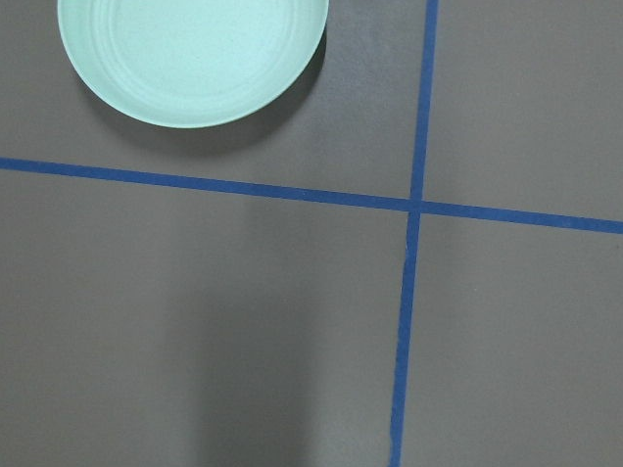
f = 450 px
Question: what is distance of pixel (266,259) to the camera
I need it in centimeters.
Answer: Approximately 38.8 centimeters.

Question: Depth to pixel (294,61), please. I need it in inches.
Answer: Approximately 14.9 inches.

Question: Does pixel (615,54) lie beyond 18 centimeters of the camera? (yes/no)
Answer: Yes.

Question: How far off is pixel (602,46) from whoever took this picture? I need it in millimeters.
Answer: Approximately 397 millimeters.

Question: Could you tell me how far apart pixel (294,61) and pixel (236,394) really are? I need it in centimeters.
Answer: Approximately 28.3 centimeters.

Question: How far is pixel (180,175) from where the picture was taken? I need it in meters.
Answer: Approximately 0.397 meters.

